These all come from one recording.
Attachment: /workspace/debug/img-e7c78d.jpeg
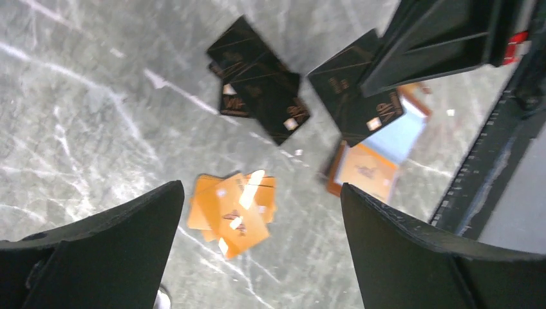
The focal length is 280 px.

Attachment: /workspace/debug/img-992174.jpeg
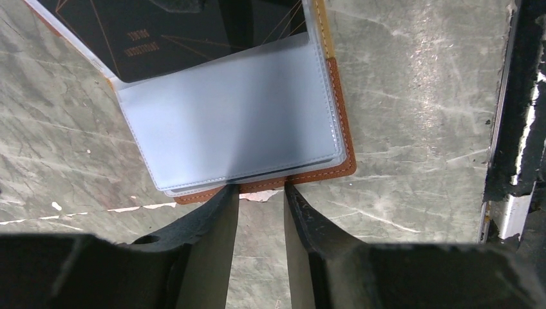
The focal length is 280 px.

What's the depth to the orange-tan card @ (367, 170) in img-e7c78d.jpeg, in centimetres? Approx. 33.9 centimeters.
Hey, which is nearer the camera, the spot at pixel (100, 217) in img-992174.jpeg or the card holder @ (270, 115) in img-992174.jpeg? The card holder @ (270, 115) in img-992174.jpeg.
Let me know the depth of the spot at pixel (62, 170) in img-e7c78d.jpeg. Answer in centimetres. Approx. 23.8 centimeters.
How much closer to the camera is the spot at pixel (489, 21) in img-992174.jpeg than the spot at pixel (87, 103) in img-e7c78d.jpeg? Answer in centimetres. 13.4 centimeters.
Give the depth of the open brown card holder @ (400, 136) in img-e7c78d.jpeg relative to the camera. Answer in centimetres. Approx. 35.2 centimeters.
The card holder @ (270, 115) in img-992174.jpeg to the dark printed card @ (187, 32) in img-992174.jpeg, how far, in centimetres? Approx. 4.5 centimeters.
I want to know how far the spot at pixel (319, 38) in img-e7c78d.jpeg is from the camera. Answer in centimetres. Approx. 30.1 centimeters.
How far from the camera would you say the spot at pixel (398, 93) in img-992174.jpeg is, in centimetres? Approx. 11.9 centimeters.
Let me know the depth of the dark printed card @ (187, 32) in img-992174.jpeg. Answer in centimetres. Approx. 10.1 centimeters.
